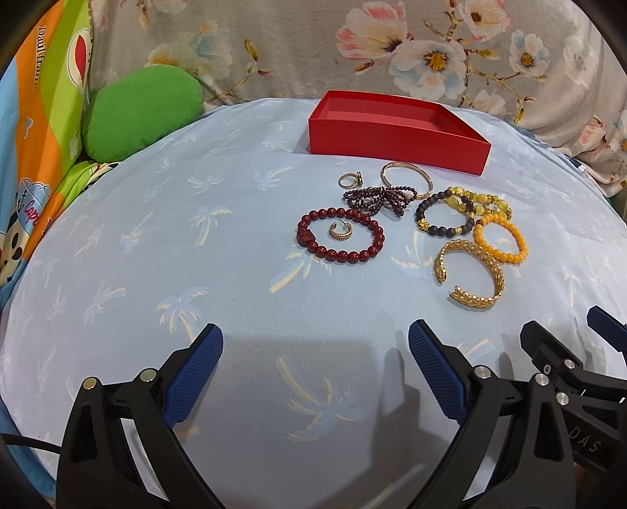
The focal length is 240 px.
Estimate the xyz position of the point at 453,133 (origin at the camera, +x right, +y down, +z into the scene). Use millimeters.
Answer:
(243, -211, 332)

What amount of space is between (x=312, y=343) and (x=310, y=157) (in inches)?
8.68

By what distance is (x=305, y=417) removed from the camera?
0.10m

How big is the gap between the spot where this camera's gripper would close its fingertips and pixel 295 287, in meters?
0.03

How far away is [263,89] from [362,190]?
0.53 metres

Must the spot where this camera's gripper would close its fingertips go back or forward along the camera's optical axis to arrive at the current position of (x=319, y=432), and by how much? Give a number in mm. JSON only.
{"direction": "back", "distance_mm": 39}

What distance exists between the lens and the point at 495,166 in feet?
0.93

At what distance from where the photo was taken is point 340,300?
0.14 m

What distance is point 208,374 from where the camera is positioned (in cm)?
9.3

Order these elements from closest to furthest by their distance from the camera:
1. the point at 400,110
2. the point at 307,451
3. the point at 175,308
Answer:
the point at 307,451
the point at 175,308
the point at 400,110

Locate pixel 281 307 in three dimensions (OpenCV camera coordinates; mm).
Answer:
(-19, 32, 140)

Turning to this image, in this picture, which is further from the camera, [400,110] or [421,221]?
[400,110]

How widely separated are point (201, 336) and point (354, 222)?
0.14 meters

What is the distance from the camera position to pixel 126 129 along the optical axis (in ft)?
1.13

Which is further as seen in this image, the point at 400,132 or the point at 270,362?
the point at 400,132

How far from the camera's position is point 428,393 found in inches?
3.92

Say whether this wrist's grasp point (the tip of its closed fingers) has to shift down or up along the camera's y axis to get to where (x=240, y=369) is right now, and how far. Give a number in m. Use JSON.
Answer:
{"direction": "down", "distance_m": 0.027}

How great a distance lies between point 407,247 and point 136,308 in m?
0.21

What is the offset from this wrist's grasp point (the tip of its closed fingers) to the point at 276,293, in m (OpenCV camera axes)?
(-0.023, -0.011, 0.017)

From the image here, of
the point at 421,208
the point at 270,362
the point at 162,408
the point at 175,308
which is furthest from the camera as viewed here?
the point at 421,208

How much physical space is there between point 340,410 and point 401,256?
0.367 ft

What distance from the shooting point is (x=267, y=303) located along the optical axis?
14.3 centimetres

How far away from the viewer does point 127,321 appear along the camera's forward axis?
0.13 metres

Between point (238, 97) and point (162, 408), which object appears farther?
point (238, 97)

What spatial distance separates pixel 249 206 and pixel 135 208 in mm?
155

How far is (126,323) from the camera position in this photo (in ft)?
0.42

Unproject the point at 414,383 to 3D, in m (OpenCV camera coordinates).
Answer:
(0.052, 0.067, 0.105)
